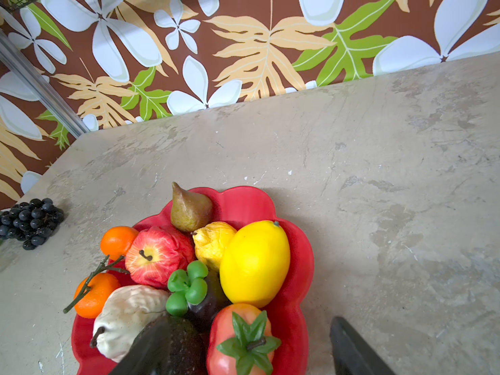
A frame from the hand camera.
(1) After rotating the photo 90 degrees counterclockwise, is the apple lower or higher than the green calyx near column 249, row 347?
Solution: Lower.
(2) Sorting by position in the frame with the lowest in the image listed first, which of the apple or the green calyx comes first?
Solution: The green calyx.
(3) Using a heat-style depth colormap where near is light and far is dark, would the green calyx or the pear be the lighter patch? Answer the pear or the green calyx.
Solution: The green calyx.
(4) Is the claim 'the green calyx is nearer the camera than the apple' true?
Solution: Yes.
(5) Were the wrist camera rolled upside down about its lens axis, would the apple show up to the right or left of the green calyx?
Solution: Right.
